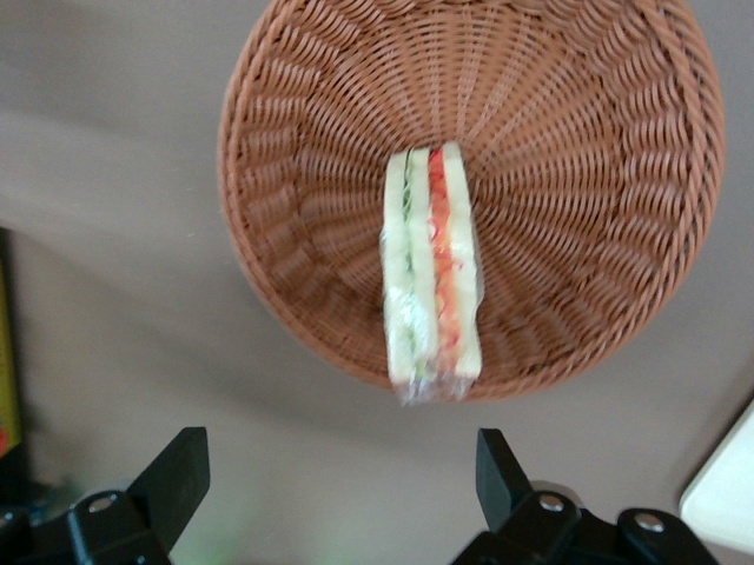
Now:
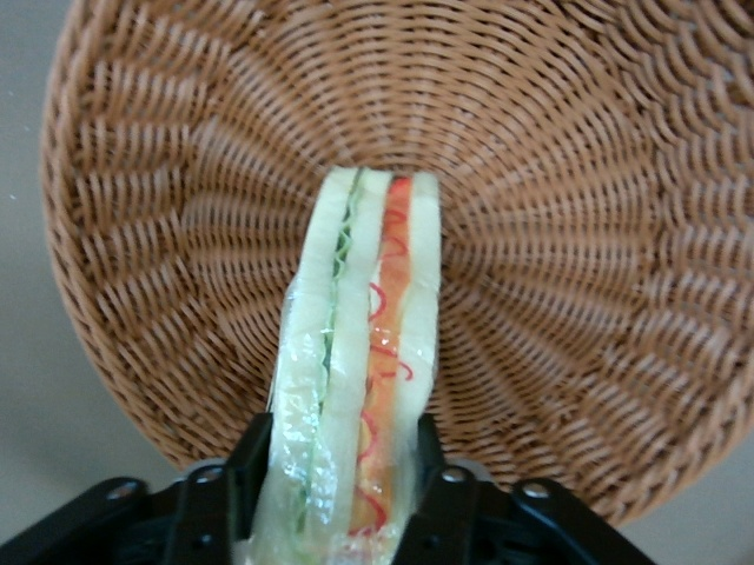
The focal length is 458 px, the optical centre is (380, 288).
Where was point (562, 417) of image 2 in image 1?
[587, 278]
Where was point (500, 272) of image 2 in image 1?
[516, 192]
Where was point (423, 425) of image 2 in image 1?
on the gripper
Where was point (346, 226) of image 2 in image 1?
[407, 190]
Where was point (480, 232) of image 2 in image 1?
[495, 169]
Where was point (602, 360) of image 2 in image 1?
[604, 231]
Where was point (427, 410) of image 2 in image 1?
[493, 299]
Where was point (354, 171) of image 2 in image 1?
[405, 153]
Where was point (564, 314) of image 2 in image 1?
[569, 208]
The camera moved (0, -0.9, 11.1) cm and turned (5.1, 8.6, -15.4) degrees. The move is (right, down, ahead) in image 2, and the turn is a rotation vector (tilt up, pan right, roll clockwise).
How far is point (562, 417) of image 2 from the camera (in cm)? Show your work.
Same point in image 1: (587, 278)
Lens distortion: small
With the camera's turn undone = (587, 278) rotated by (-5.1, -8.6, 15.4) degrees = (501, 362)
Parallax in x = 501 − 562 = -61 px
Pixels from centre = 501 − 380 = 121 px
Depth = (focal length × move right − pixels from centre × move ahead) / parallax = (458 × 0 − 121 × 11.1) / (-61) = (0 − 1343.1) / (-61) = -1343.1 / (-61) = 22.0 cm
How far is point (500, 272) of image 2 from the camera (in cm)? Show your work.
Same point in image 1: (516, 192)
Lens distortion: small
With the camera's turn undone = (516, 192) rotated by (-5.1, -8.6, 15.4) degrees = (458, 265)
Parallax in x = 458 − 500 = -42 px
Pixels from centre = 458 − 380 = 78 px
Depth = (focal length × move right − pixels from centre × move ahead) / parallax = (458 × 0 − 78 × 11.1) / (-42) = (0 − 865.8) / (-42) = -865.8 / (-42) = 20.6 cm
